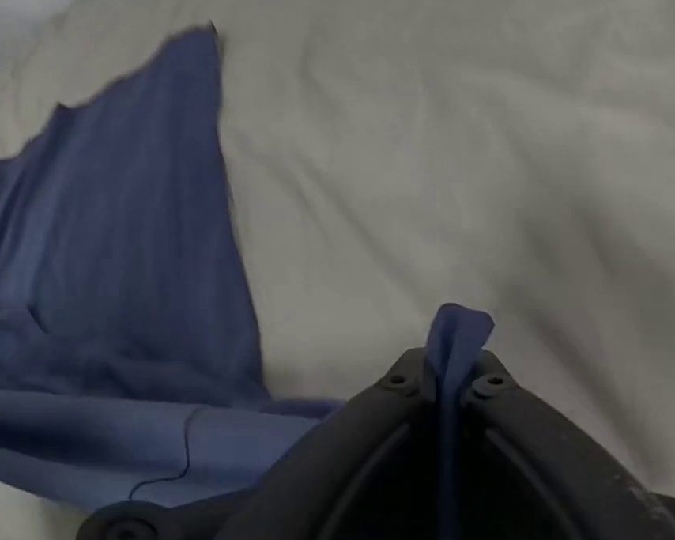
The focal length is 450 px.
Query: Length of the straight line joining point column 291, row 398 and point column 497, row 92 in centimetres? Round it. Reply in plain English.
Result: 22 centimeters
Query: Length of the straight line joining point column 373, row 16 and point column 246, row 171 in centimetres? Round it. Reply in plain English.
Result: 18 centimeters
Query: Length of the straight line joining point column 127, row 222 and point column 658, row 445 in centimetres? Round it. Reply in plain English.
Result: 37 centimeters
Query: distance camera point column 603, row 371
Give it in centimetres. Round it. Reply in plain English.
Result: The depth is 17 centimeters.
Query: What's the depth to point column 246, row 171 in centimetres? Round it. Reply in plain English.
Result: That's 32 centimeters.
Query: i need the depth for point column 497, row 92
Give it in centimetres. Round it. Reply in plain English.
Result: Roughly 26 centimeters from the viewpoint.
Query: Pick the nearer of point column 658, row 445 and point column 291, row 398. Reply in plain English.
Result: The closer one is point column 658, row 445.
